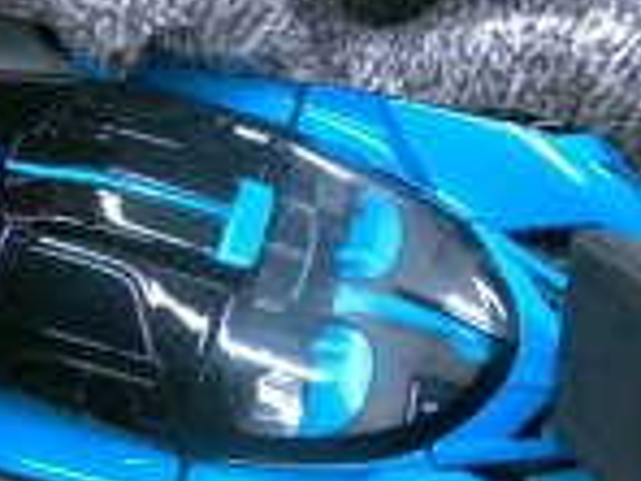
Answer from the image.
### In terms of depth, which comes first from the camera: the car seen at 127,223 or the spot at pixel 32,28?
Of the car seen at 127,223 and the spot at pixel 32,28, nearest the camera position is the car seen at 127,223.

### How far back from the lens is the spot at pixel 591,474?
Measured from the camera, the spot at pixel 591,474 is 10.1 cm away.

### What's the camera depth reading for the spot at pixel 413,257?
In camera coordinates, the spot at pixel 413,257 has a depth of 11.5 cm.

